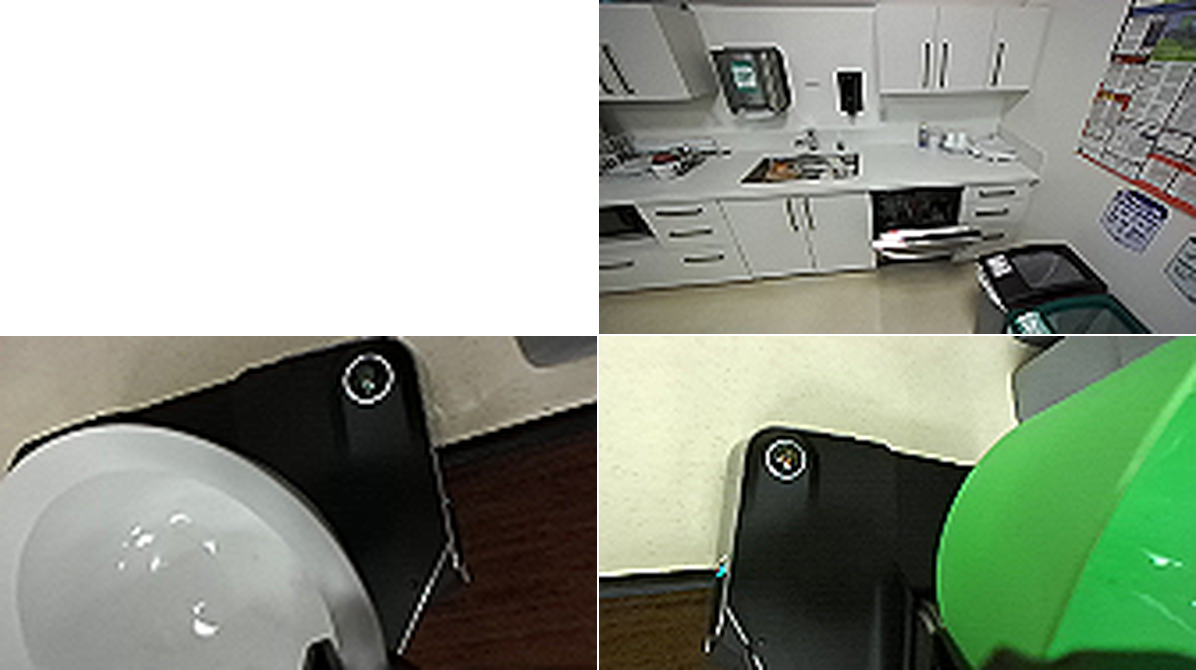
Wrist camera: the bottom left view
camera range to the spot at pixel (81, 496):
6.0 inches
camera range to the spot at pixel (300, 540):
6.0 inches
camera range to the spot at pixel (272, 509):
6.0 inches
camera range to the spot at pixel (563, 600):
23.3 inches
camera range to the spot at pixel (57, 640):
6.2 inches
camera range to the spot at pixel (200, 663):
6.2 inches
